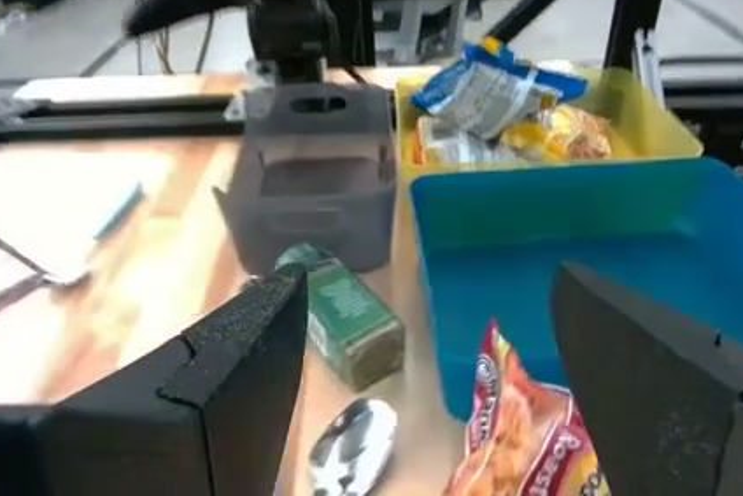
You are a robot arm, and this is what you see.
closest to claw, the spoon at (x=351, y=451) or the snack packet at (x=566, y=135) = The spoon.
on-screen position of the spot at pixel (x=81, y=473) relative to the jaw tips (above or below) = Below.
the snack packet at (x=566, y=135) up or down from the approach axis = Down.
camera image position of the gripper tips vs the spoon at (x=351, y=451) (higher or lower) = Higher.
